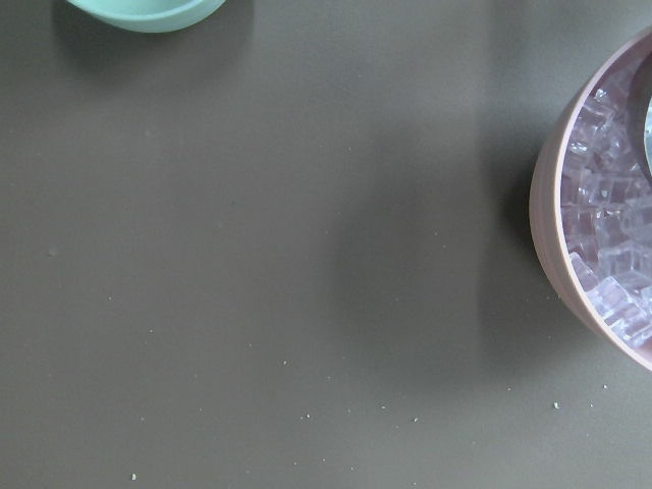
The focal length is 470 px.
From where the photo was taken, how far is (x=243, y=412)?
318 millimetres

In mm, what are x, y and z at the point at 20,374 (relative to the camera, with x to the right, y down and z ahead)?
(-204, 88, 312)

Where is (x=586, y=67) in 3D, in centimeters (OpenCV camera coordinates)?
(18.3, -12.4, 33.1)

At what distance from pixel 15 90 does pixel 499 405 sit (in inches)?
15.48

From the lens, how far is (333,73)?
325 millimetres

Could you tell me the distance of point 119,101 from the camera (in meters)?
0.319

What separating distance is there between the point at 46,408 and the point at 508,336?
1.036ft

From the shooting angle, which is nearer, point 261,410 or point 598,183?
point 598,183

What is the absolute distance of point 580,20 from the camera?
0.332m

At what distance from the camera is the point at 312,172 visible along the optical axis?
12.71 inches

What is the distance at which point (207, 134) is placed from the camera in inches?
12.62

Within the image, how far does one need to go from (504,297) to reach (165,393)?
24.0 cm

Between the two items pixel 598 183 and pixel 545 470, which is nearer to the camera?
pixel 598 183

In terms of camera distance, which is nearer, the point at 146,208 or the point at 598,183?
the point at 598,183

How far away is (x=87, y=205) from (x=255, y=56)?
152 millimetres

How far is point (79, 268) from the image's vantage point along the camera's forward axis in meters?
0.315

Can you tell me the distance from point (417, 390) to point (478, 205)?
0.134 meters

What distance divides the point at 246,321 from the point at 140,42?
0.203 m

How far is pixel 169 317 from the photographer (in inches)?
12.48

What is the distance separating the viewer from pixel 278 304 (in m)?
0.320

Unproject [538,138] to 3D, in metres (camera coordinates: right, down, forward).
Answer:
(0.147, -0.073, 0.329)
